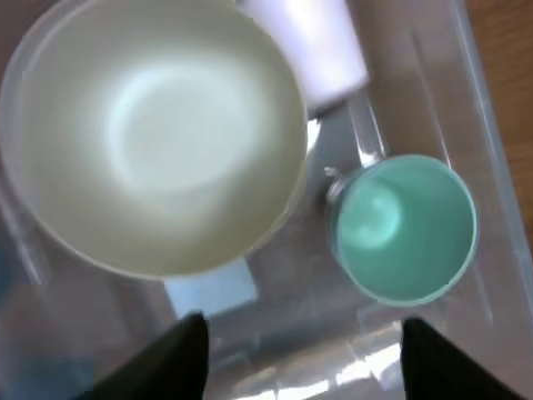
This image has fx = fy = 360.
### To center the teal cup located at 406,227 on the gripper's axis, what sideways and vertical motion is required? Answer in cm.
Right by 7.5 cm and down by 6.5 cm.

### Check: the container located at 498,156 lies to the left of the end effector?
No.

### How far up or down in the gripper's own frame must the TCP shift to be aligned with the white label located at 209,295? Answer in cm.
Down by 13.6 cm.

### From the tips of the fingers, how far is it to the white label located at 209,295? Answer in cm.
23.4 cm.

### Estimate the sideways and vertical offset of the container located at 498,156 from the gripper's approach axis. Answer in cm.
Right by 16.9 cm and down by 3.2 cm.

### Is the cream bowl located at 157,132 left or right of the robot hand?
Left.

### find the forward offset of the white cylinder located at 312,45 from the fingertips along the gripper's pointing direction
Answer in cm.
18.1 cm.

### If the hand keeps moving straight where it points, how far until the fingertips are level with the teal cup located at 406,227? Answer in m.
0.166 m.

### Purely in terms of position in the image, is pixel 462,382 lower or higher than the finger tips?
Lower.

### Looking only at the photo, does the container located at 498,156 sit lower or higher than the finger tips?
Higher.

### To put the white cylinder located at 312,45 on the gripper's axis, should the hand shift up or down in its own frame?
Up.

